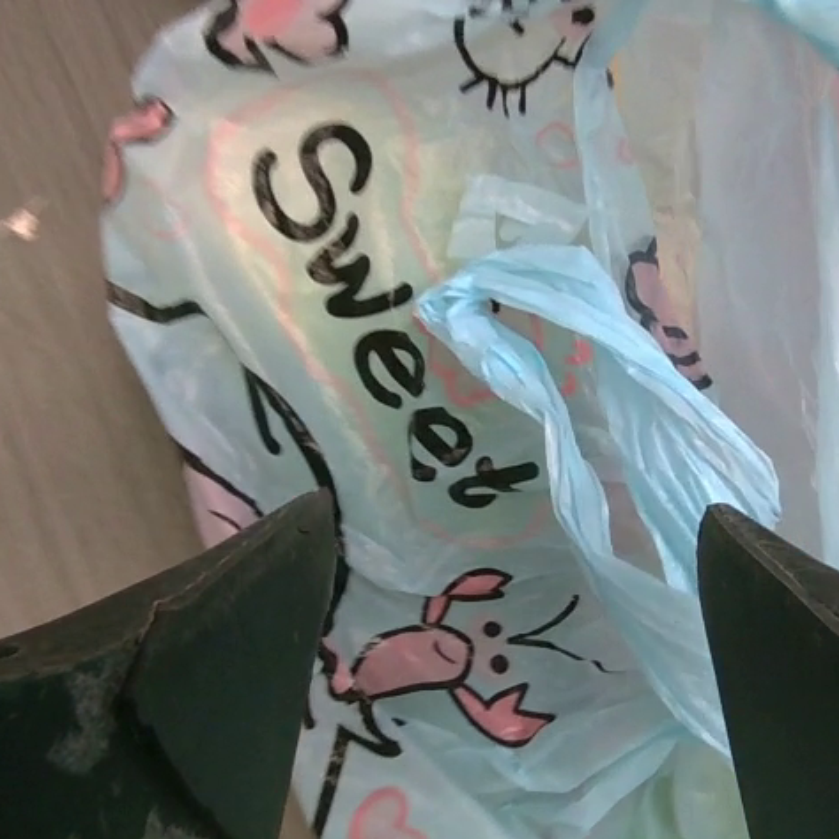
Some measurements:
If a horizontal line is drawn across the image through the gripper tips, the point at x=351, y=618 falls below it.
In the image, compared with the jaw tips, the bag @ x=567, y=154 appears higher.
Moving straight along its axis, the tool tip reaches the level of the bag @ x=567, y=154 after 106 millimeters.
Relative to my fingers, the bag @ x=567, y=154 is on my right.
